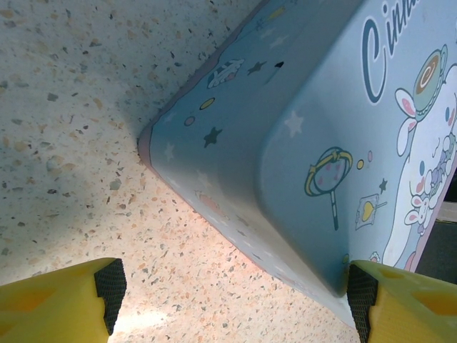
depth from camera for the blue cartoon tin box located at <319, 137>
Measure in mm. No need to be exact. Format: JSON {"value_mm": 73}
